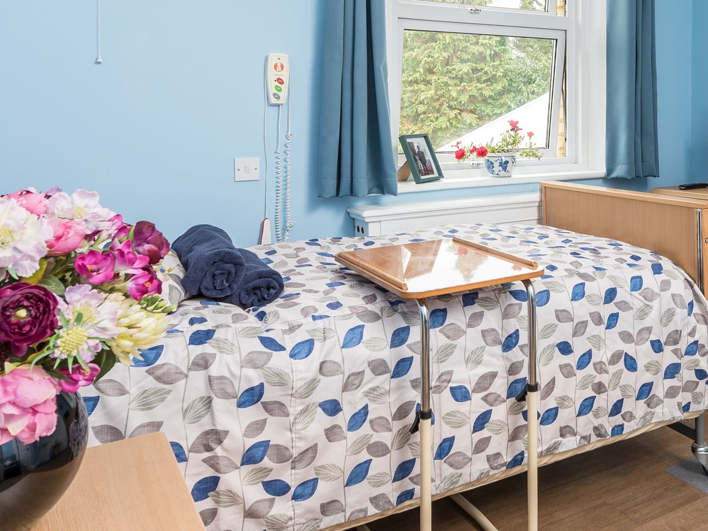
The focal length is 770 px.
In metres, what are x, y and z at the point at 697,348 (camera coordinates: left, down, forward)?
(-1.12, 0.28, 2.39)

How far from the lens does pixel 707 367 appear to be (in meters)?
2.41

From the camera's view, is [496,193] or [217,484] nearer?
[217,484]

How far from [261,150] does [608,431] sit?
5.59 feet

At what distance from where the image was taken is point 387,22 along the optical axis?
327 cm

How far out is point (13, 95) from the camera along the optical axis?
9.48ft

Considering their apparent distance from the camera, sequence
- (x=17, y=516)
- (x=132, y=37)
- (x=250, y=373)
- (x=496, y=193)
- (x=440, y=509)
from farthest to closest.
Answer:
(x=496, y=193), (x=132, y=37), (x=440, y=509), (x=250, y=373), (x=17, y=516)

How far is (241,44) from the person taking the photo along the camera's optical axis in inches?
122

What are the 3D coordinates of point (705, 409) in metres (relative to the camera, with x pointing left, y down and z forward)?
(-1.18, 0.49, 2.46)

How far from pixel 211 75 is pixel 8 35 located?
2.04ft

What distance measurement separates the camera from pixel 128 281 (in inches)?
42.2

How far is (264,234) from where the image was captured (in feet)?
10.4

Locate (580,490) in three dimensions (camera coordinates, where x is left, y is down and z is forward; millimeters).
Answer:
(-733, 721, 2467)

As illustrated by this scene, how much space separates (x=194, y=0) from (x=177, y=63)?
0.79ft

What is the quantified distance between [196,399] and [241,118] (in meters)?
1.51

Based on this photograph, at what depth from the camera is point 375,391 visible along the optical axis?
1.99 meters

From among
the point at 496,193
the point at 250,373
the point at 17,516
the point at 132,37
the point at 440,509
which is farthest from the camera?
the point at 496,193

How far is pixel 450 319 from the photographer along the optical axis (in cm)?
205

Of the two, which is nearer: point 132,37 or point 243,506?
point 243,506

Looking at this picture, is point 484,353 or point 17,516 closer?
point 17,516

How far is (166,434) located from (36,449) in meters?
0.72

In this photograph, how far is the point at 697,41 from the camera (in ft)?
12.6

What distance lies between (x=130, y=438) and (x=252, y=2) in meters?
2.08
